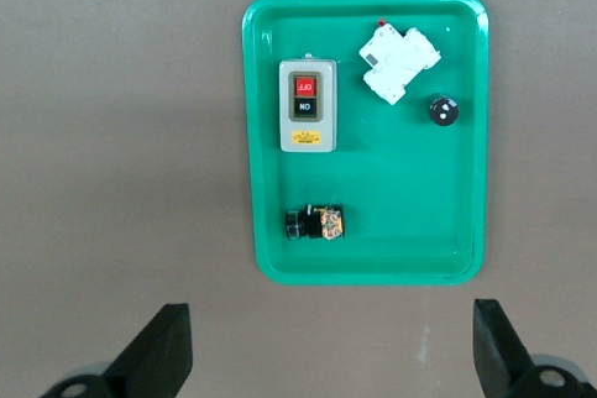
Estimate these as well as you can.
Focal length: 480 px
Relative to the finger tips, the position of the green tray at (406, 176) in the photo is higher.
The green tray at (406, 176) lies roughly 40.2 centimeters from the fingertips.
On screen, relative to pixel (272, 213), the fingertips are lower.
